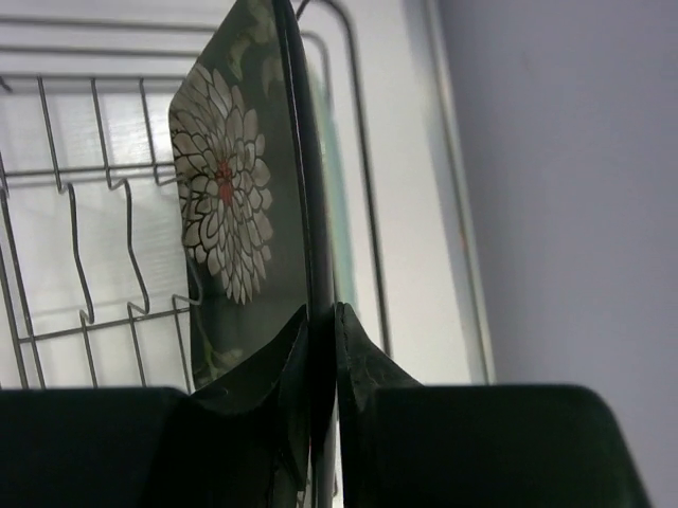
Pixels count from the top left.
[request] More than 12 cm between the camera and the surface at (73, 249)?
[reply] yes
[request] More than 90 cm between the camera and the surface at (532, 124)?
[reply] no
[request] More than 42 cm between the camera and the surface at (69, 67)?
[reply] no
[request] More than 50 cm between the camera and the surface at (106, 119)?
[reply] no
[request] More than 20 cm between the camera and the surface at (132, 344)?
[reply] yes
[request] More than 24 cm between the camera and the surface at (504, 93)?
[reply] yes
